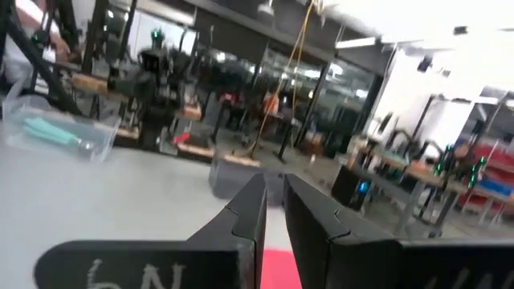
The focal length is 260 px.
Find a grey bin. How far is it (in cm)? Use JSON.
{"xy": [230, 175], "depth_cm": 59.6}
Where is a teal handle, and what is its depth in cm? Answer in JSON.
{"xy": [36, 124], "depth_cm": 55.5}
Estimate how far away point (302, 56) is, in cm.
470.9
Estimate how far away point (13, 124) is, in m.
0.529
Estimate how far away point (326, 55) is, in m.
4.787
